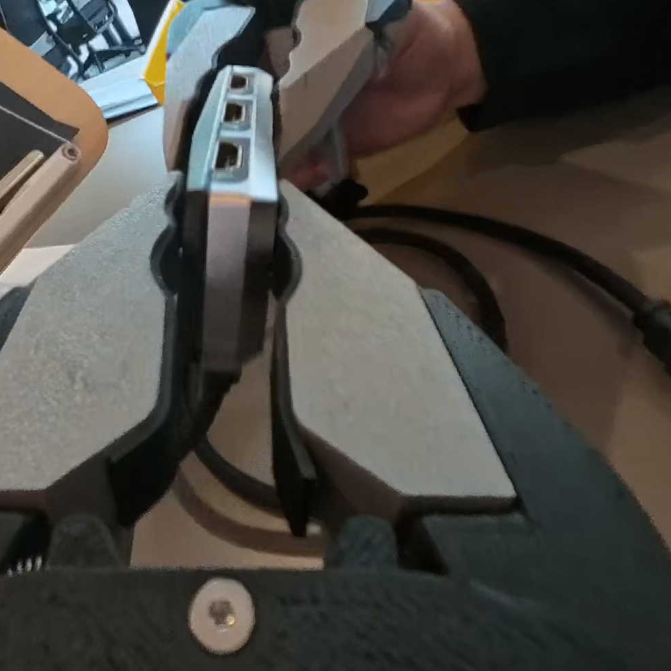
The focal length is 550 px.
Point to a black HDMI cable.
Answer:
(528,233)

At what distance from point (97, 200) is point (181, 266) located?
42.9 cm

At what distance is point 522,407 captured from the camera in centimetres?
8.4

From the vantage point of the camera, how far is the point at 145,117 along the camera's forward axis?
0.579 m

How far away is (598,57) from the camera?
0.286m

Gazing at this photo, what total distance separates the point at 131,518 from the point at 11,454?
0.019 m

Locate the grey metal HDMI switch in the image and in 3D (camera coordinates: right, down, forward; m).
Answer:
(229, 257), at (-0.022, -0.016, 0.107)

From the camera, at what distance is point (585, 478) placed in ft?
0.252

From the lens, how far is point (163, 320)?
0.085 meters

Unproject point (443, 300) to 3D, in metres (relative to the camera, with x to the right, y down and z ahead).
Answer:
(0.017, -0.007, 0.098)

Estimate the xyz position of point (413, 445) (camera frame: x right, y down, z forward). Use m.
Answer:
(0.008, 0.013, 0.076)

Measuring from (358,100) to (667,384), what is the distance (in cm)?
16.0

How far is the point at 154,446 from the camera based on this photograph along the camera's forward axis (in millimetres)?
72

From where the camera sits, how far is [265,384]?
0.270 metres

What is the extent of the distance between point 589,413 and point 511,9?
0.195 m

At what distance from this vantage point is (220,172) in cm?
10.9
